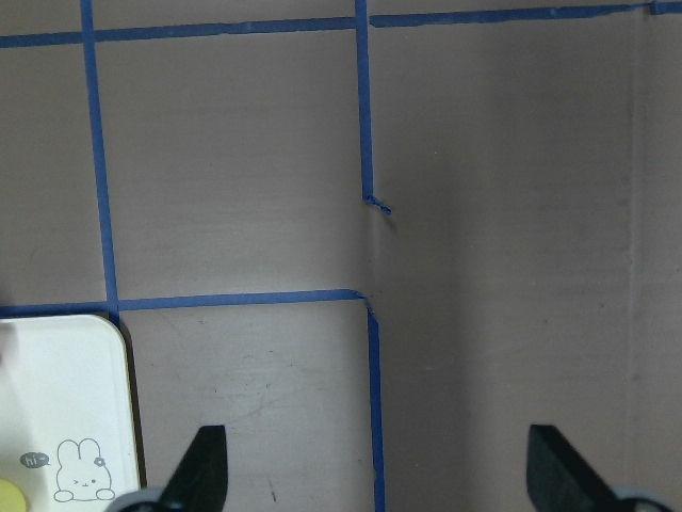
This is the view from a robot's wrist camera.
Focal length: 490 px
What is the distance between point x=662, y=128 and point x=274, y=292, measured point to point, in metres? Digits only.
0.379

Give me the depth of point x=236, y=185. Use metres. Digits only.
0.446

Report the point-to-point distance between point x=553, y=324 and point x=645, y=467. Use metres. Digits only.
0.170

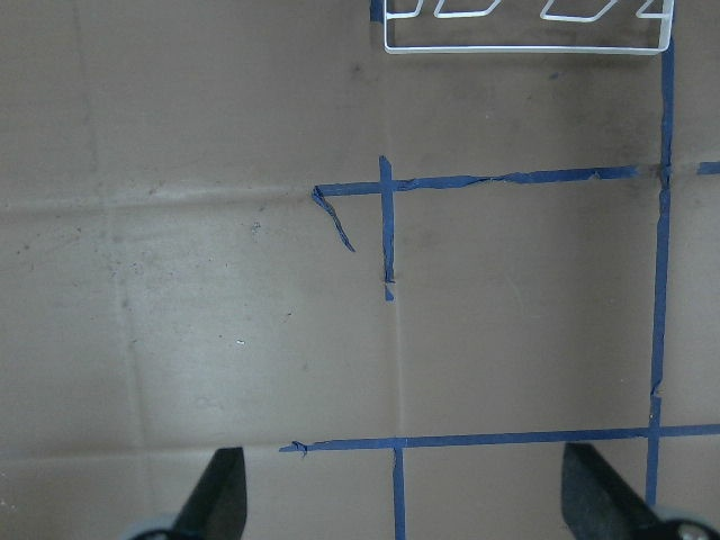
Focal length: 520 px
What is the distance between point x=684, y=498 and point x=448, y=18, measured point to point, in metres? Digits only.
0.493

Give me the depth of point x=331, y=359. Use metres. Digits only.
0.485

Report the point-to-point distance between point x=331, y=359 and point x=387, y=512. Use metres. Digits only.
0.164

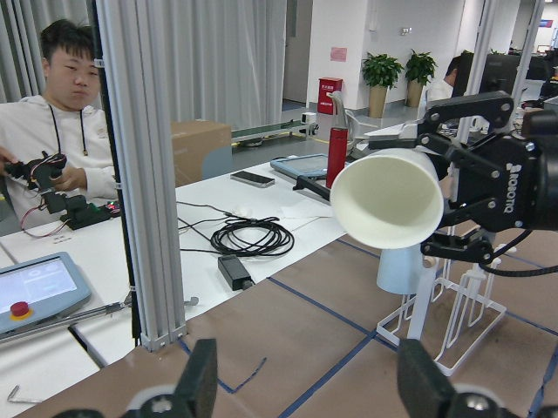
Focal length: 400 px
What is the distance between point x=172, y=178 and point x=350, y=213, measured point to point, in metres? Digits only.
0.272

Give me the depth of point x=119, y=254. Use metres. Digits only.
1.010

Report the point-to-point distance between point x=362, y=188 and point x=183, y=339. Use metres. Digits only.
0.421

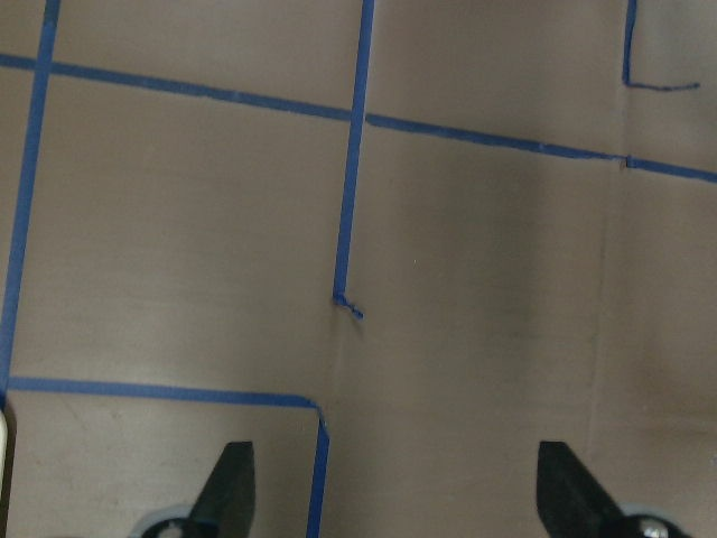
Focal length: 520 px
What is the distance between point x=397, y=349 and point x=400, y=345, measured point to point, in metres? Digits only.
0.004

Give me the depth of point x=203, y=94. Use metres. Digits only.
0.408

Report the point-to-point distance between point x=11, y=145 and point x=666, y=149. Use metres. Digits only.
0.554

